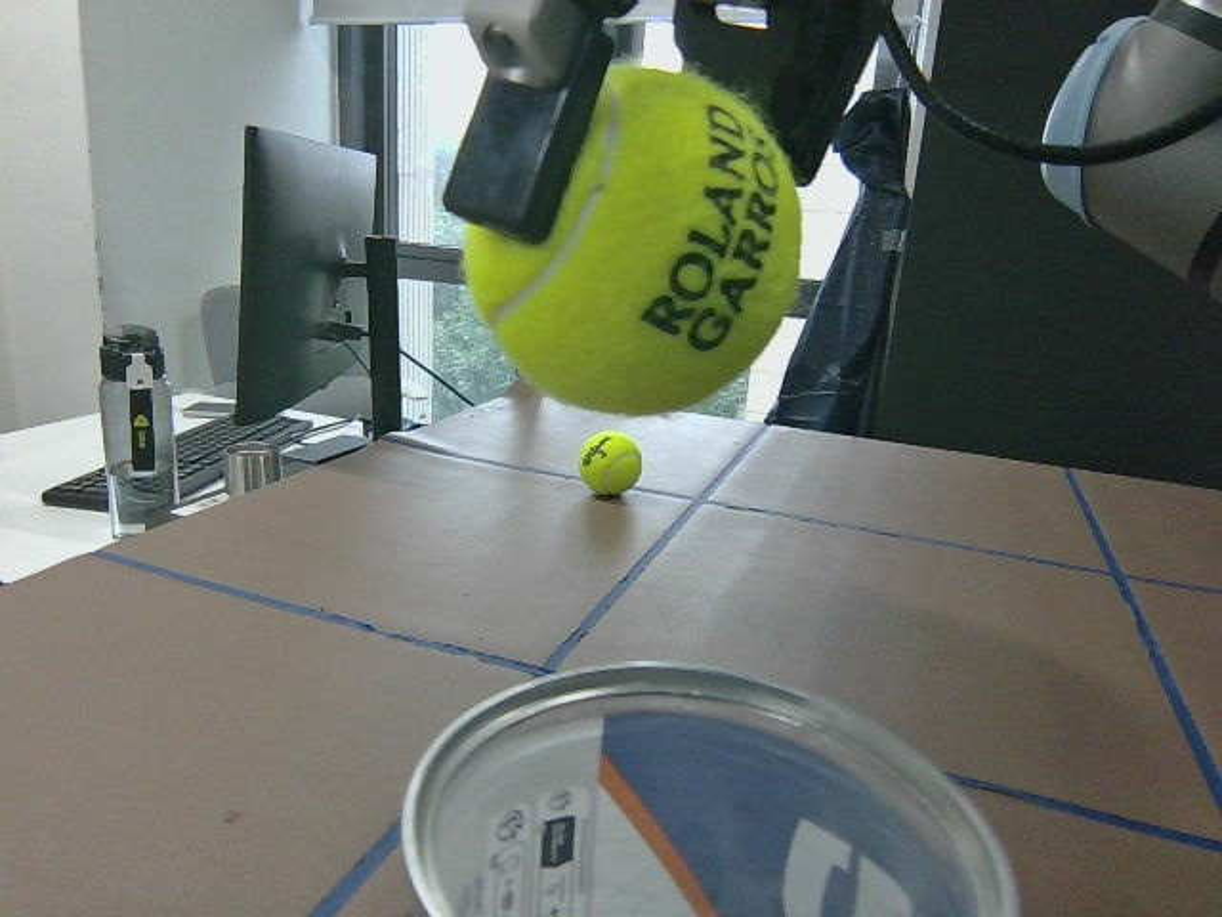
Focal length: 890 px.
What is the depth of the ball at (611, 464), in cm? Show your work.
Physical size ≈ 6.7 cm
Opposite edges: (611, 430), (611, 493)
Size in the image = 493 - 430 = 63 px
Depth = focal length * physical size / size in the image = 890 * 6.7 / 63 = 94.7 cm
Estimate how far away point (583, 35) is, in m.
0.200
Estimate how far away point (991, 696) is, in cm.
59.0
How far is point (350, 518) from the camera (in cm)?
82.7
